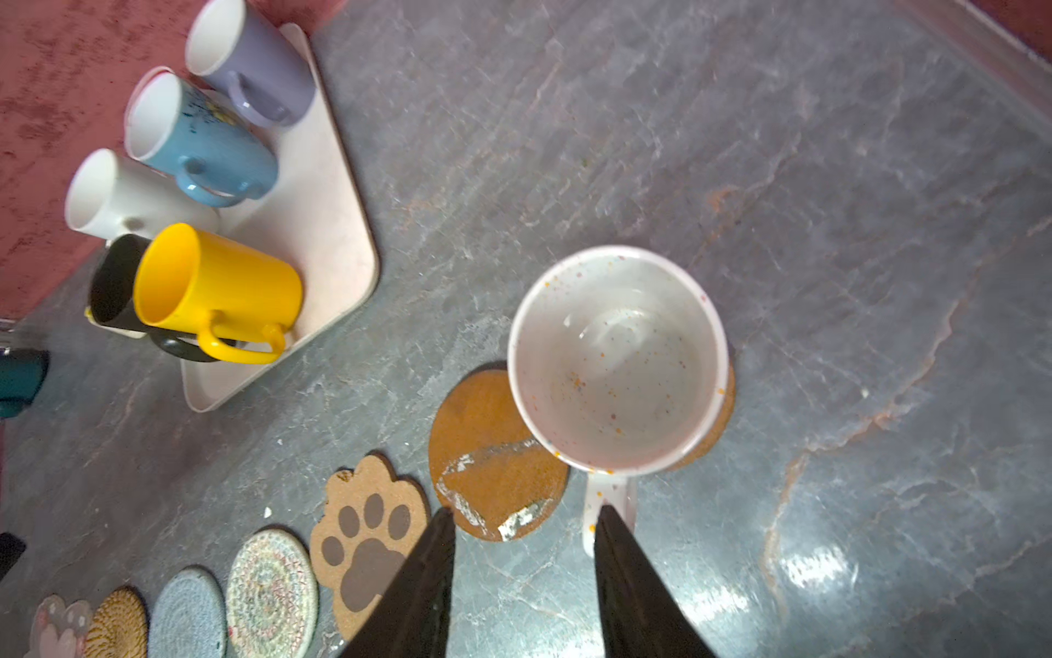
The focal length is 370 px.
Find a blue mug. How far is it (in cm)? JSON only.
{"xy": [184, 135], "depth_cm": 33.3}
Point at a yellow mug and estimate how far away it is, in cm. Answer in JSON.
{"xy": [213, 289], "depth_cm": 29.1}
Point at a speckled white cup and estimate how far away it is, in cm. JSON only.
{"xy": [619, 357], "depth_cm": 24.1}
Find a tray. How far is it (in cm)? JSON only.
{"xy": [304, 225], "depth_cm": 39.2}
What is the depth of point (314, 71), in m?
0.420
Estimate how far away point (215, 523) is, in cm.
36.4
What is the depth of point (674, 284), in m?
0.158
